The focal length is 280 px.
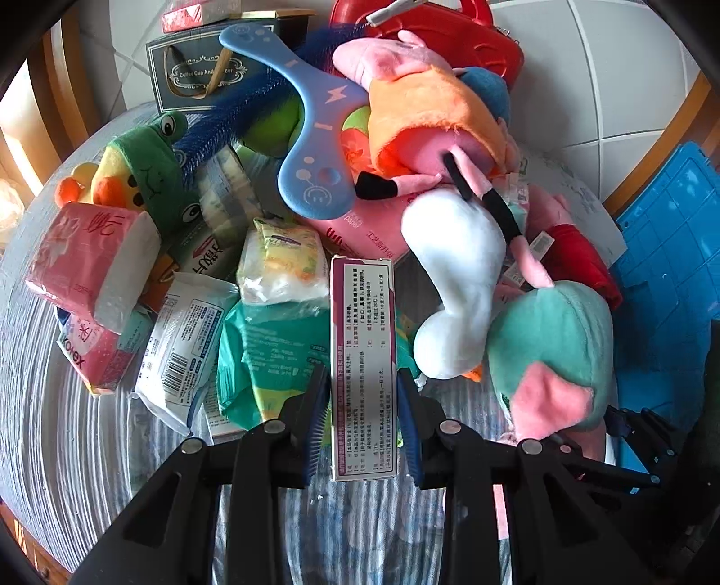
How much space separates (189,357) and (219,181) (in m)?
0.135

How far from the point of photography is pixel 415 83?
0.148m

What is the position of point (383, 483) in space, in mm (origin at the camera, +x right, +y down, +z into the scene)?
(20, 145, 190)

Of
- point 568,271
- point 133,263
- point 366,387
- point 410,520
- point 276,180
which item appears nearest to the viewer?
point 366,387

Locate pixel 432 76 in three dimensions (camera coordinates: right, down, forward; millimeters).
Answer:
(53, -167, 146)

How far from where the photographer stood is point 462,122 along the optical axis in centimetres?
14.0

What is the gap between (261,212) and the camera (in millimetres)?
204

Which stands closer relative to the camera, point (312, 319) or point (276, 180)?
point (312, 319)

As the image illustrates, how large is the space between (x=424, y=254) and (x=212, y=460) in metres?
0.156

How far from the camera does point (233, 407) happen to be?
0.146 metres

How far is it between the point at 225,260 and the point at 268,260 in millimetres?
91

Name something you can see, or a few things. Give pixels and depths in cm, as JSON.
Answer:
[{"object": "thin box", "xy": [364, 360], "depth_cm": 11.7}]

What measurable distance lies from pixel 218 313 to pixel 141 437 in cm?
14.4

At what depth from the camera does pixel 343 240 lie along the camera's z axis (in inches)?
7.69

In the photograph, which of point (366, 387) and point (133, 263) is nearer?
point (366, 387)

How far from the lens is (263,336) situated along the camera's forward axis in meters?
0.156

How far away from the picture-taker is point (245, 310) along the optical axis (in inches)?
6.26

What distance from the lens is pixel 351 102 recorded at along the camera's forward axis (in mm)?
212
